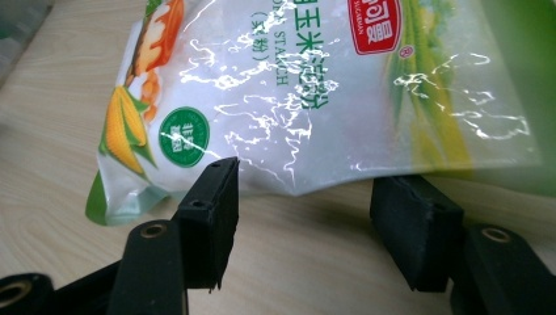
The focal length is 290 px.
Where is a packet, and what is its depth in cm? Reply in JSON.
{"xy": [344, 91], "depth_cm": 10.4}
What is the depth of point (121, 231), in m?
0.17
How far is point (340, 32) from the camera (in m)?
0.11
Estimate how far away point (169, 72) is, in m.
0.13
